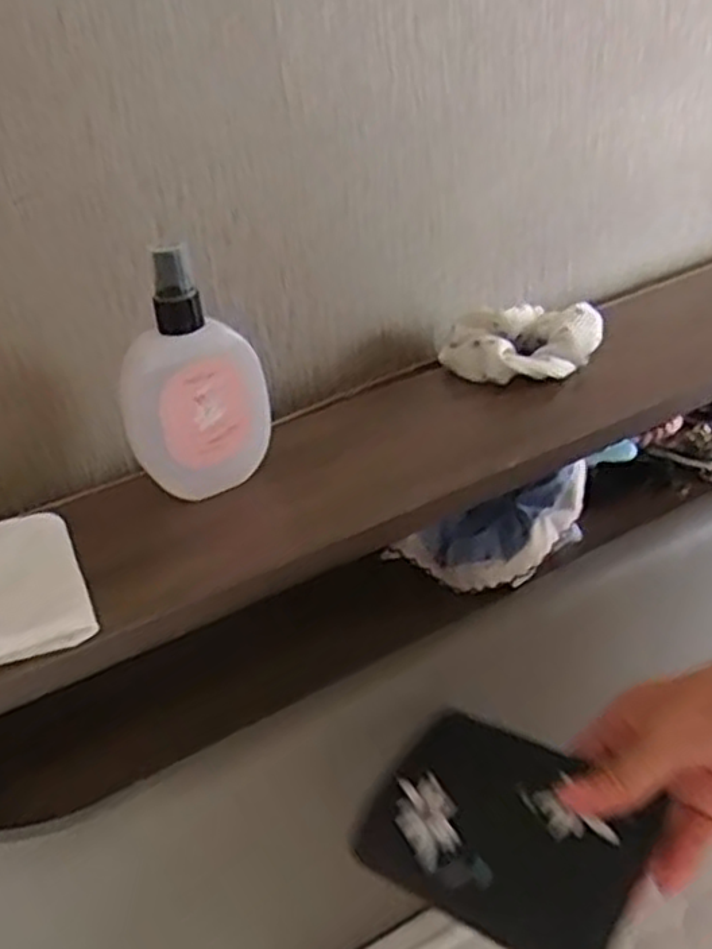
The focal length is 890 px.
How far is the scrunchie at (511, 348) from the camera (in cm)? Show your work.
Endpoints: (439, 350), (603, 337)
Real size ≈ 9.9 cm
Apparent size = √((603 - 439)² + (350 - 337)²) = 165 px
Distance from the camera = focal length · real size / apparent size = 890 · 9.9 / 165 = 53.4 cm
